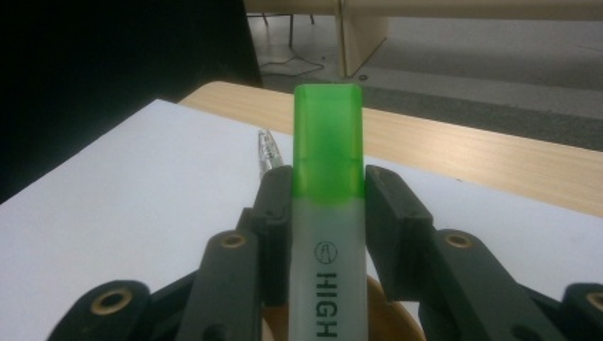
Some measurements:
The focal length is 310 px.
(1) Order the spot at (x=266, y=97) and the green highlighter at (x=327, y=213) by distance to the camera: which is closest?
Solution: Looks like the green highlighter at (x=327, y=213).
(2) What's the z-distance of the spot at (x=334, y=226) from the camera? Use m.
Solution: Close to 0.080 m.
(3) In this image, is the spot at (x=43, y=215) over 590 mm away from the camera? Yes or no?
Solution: No
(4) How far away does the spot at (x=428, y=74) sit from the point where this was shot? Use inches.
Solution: About 64.9 in from the camera.
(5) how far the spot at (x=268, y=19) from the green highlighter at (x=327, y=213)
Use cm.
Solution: Straight line: 286.7 cm.
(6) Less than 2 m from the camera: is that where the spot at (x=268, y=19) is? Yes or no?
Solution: No
